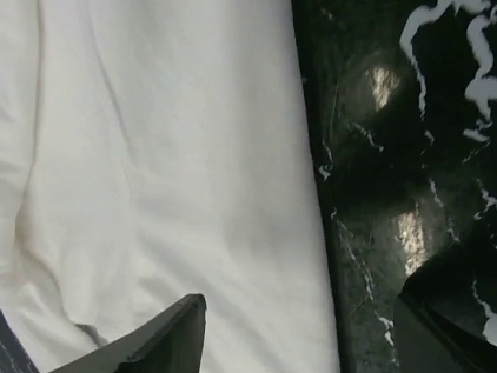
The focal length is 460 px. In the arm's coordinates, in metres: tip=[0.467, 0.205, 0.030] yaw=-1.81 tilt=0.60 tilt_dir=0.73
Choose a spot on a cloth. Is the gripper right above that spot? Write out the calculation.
Cloth: pixel (117, 168)
Going straight down, the gripper lands at: (314, 286)
Gap right in the image ≈ -0.088 m
Gap up in the image ≈ 0.027 m
Image right, in the arm's axes = (cos(yaw), sin(yaw)) = (cos(-1.81), sin(-1.81)) = (-0.237, -0.972)
Image up, in the arm's axes = (-sin(yaw), cos(yaw)) = (0.972, -0.237)
Move = gap right · image right + gap up · image up = -0.088 · (-0.237, -0.972) + 0.027 · (0.972, -0.237) = (0.047, 0.079) m
Goal = tip + move = (0.467, 0.205) + (0.047, 0.079) = (0.514, 0.284) m
Distance to move = √(0.047² + 0.079²) = 0.092 m
Lined up (within 0.02 m)? 0.092 ≥ 0.02, so no
